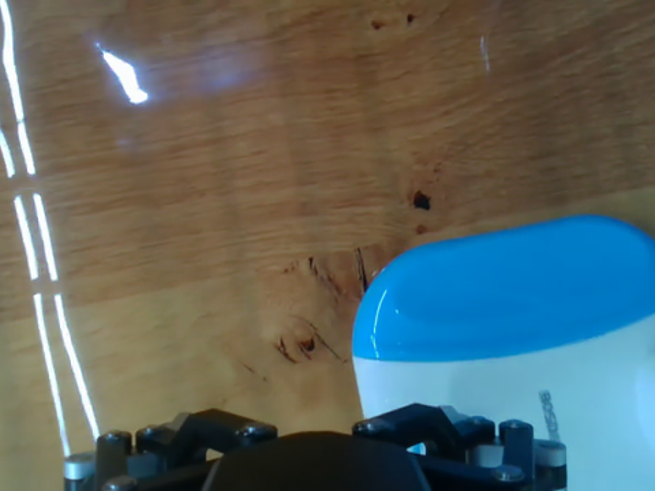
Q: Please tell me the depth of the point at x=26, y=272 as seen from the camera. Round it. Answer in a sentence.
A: The point at x=26, y=272 sits about 30 cm away.
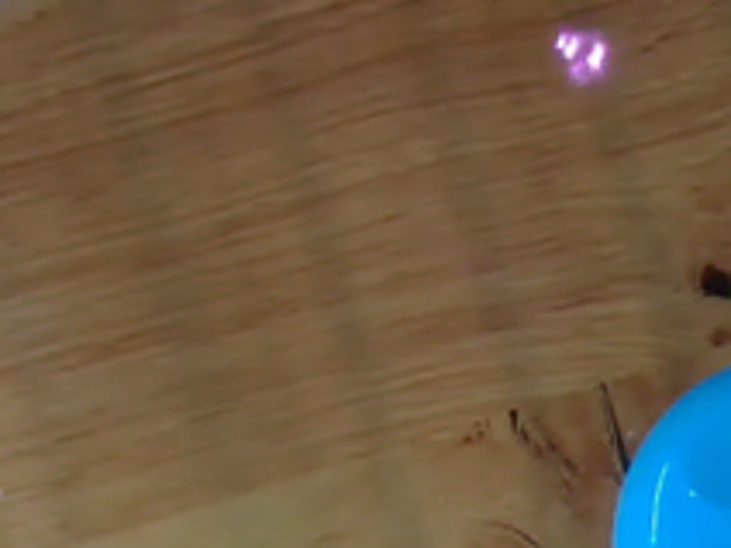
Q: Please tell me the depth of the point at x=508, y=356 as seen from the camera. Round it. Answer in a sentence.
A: The point at x=508, y=356 sits about 39 cm away.
